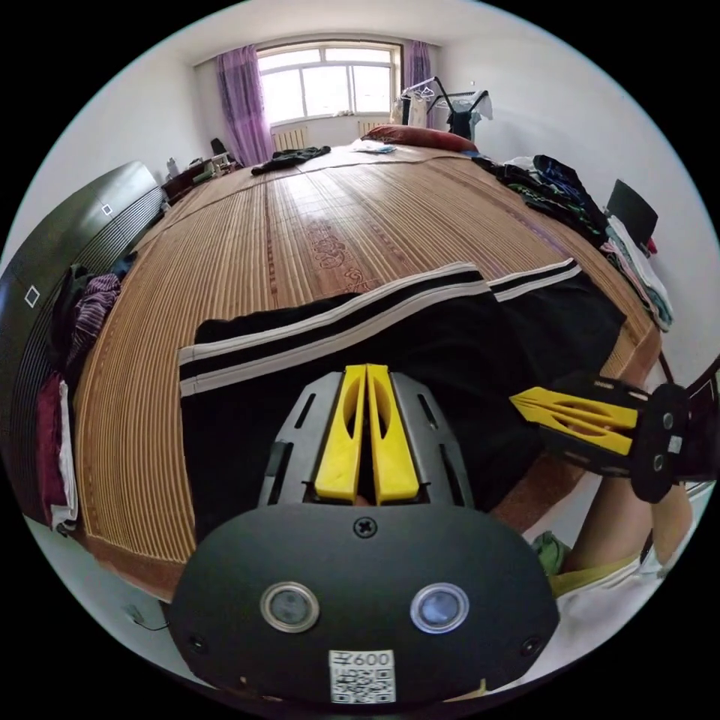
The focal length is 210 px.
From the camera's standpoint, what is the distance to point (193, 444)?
0.630 feet

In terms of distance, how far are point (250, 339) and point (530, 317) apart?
468 millimetres

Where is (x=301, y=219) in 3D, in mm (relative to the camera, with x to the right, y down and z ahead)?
(-180, -424, 500)

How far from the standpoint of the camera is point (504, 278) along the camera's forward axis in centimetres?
37.0

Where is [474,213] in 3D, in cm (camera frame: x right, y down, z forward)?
(35.0, -49.7, 51.7)

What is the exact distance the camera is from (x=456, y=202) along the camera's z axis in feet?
1.825

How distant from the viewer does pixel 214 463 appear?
186mm

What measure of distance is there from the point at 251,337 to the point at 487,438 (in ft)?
0.958

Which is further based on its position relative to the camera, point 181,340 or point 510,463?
point 181,340

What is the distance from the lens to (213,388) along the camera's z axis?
215 mm

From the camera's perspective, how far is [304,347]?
0.238m

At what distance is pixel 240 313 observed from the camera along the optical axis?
34.4cm

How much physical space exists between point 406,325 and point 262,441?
20.2cm

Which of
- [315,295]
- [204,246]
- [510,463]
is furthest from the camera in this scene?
[204,246]

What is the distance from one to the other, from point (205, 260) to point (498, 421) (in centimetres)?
72.4

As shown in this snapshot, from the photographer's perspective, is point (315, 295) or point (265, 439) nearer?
point (265, 439)

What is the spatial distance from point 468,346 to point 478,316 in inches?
1.86

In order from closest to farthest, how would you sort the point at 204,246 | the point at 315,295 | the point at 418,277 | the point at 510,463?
the point at 510,463
the point at 418,277
the point at 315,295
the point at 204,246

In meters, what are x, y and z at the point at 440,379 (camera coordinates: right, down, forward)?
(0.078, 0.011, 0.210)

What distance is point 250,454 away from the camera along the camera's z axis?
0.635ft

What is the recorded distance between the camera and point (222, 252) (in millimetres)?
451

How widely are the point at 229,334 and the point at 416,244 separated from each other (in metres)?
0.413

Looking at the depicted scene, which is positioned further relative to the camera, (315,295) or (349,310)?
(315,295)
